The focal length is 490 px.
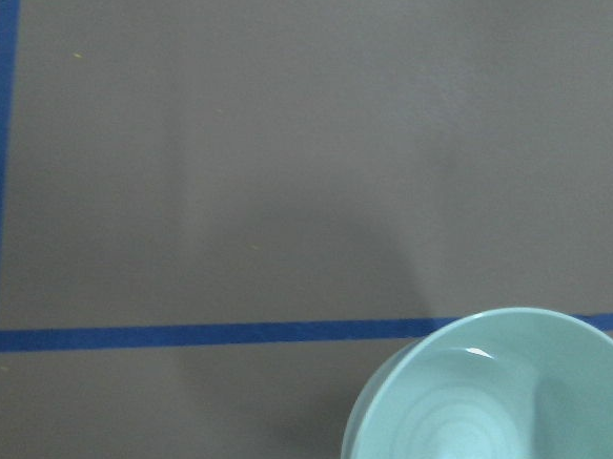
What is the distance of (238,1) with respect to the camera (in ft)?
0.84

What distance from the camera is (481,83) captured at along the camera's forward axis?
0.27 meters

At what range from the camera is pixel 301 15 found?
0.853 feet

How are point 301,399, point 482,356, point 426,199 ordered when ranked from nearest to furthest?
point 482,356 → point 301,399 → point 426,199

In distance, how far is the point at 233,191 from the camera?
24.5 centimetres

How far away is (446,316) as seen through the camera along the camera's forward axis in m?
0.26

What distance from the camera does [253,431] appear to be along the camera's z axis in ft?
0.77

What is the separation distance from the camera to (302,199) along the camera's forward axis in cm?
25.0

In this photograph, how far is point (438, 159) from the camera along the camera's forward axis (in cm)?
26.4

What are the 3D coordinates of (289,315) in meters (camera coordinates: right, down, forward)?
(-0.008, 0.043, 0.243)

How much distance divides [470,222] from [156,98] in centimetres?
17.5

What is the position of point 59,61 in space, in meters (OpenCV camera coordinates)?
(-0.119, -0.081, 0.237)

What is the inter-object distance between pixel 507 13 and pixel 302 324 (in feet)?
0.70

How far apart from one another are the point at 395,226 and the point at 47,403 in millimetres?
186

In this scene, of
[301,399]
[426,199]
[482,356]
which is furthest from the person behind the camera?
[426,199]

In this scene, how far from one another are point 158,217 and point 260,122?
70 millimetres

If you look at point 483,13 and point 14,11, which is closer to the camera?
point 14,11

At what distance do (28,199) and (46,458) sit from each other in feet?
0.39

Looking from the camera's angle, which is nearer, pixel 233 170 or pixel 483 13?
pixel 233 170

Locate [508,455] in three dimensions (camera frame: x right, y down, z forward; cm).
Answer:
(9.1, 10.2, 21.8)

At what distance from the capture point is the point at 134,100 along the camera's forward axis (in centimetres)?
24.1

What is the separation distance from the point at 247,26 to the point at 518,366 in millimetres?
211

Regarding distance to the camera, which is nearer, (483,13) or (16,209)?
(16,209)
